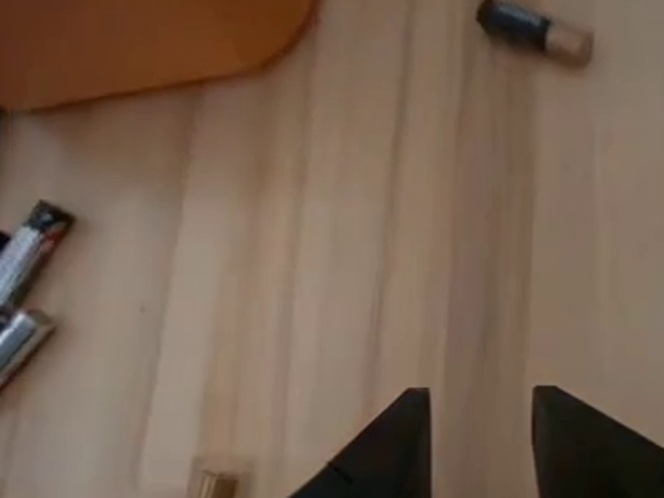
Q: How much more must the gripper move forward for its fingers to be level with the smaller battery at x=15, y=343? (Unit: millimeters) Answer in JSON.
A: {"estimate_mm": 123}
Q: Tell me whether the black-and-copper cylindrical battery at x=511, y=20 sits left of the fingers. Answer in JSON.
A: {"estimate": false}
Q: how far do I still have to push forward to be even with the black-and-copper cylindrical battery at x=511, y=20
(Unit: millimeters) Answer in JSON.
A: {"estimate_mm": 126}
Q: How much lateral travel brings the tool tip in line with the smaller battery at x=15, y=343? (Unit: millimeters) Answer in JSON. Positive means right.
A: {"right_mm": -177}
